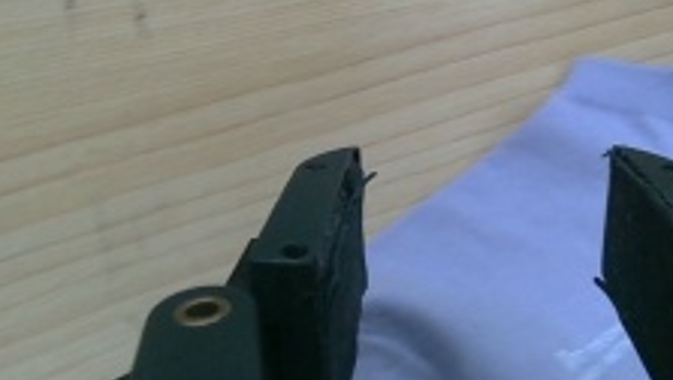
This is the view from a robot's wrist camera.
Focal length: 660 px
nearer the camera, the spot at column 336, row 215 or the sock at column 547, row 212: the spot at column 336, row 215
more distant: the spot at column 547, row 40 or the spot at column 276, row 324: the spot at column 547, row 40
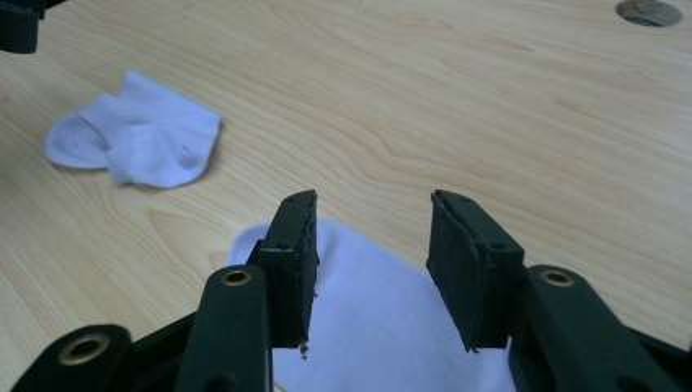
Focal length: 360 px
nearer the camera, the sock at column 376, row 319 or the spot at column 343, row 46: the sock at column 376, row 319
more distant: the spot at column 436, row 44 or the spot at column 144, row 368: the spot at column 436, row 44
